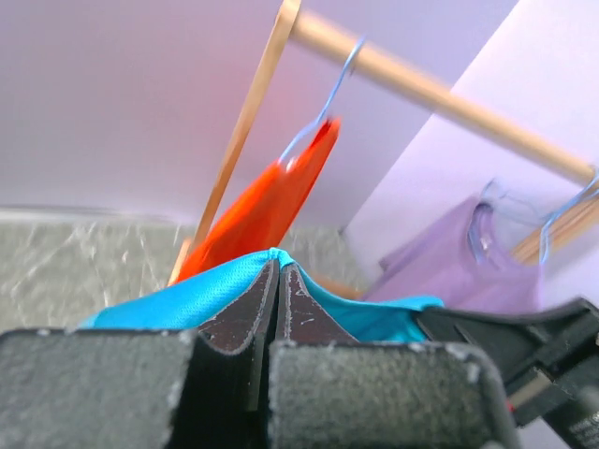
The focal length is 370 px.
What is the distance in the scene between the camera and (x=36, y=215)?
0.731 meters

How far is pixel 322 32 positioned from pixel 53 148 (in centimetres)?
53.8

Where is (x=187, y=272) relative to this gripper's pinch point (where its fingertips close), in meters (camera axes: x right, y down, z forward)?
(-0.101, 0.027, 0.205)

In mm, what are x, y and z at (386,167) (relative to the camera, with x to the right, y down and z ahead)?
(236, -159, 984)

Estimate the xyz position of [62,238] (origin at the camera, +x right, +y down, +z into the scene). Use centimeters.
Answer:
(-47.0, 2.2, 72.3)

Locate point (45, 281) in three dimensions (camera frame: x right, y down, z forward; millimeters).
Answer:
(-457, 98, 655)

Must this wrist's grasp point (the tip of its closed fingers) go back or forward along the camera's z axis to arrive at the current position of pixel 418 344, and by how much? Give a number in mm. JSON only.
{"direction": "back", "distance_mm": 115}

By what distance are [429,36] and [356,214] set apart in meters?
0.519

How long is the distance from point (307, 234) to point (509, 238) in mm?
520

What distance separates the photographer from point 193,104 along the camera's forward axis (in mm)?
677

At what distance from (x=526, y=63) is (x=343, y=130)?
377mm

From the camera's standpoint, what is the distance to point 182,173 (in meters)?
0.793

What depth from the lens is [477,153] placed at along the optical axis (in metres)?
0.783

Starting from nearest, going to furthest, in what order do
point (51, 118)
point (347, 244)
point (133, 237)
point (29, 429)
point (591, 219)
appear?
point (29, 429) < point (591, 219) < point (51, 118) < point (133, 237) < point (347, 244)

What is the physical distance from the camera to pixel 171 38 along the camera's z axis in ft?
1.895

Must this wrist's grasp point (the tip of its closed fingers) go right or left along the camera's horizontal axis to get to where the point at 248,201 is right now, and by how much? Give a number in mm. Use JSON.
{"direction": "left", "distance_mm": 46}

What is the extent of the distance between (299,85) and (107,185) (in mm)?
443

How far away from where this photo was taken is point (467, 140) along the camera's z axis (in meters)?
0.804

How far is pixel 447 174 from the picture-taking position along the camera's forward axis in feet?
2.767

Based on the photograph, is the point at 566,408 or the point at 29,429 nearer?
the point at 29,429

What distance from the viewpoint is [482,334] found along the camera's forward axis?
0.874 feet

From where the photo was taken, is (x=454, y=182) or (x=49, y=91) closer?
(x=49, y=91)

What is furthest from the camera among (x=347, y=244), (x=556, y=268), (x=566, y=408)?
(x=347, y=244)

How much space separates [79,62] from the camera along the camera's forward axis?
21.91 inches

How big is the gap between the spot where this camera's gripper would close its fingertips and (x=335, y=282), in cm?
83.6

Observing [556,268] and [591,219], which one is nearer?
[591,219]

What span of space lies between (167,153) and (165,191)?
107 millimetres
